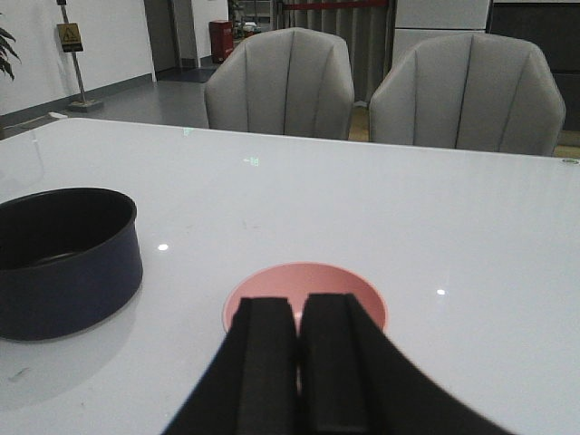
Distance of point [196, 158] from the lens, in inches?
33.9 inches.
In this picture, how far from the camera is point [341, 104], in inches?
50.9 inches.
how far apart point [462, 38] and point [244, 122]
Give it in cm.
69.5 centimetres.
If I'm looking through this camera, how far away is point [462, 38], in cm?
124.9 centimetres.
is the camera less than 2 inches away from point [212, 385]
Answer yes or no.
No.
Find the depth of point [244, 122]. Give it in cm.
147.7 centimetres.
